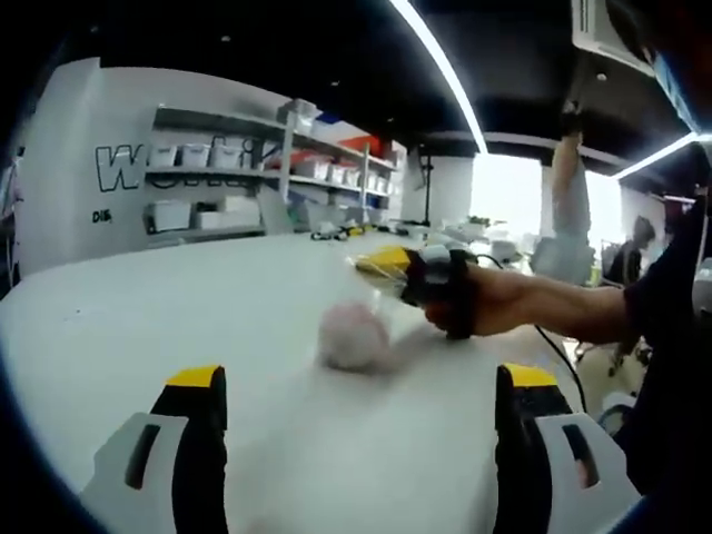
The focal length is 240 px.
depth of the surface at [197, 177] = 1.92 meters
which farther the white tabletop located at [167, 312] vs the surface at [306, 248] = the surface at [306, 248]
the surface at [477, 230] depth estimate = 3.13 meters
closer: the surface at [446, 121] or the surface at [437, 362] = the surface at [437, 362]
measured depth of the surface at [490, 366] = 0.22 meters
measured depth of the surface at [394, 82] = 2.78 meters
